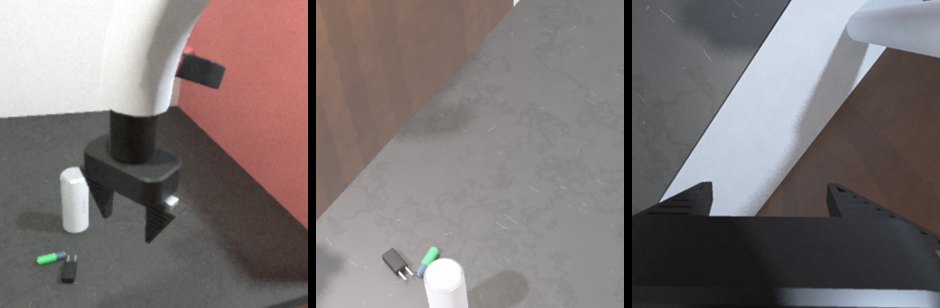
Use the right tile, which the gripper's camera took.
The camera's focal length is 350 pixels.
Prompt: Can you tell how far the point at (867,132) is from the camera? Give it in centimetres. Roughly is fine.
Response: 87 centimetres

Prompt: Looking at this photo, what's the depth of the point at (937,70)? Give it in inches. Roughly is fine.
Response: 30 inches

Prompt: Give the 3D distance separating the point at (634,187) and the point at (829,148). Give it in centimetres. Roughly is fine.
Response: 68 centimetres

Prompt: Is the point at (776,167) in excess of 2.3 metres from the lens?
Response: no

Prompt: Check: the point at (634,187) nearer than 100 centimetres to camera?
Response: yes

